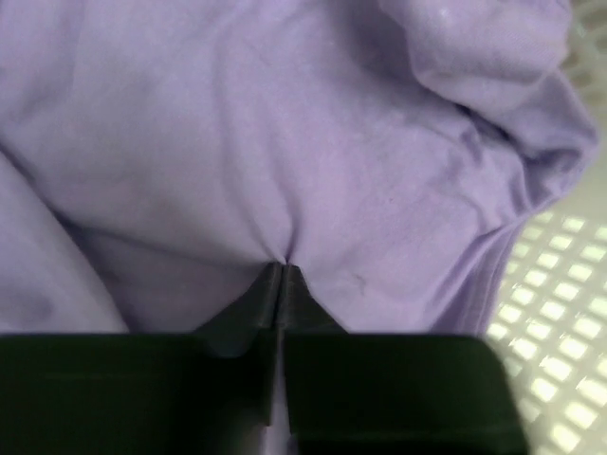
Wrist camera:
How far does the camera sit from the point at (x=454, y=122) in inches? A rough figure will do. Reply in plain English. The estimated depth of the point at (x=454, y=122) from the camera is 6 in.
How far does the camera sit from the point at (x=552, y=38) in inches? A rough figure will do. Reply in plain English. The estimated depth of the point at (x=552, y=38) from the camera is 4 in.
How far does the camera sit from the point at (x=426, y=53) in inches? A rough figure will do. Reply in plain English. The estimated depth of the point at (x=426, y=53) from the camera is 4 in.
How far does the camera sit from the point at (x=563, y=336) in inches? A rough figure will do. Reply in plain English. The estimated depth of the point at (x=563, y=336) from the camera is 6 in.
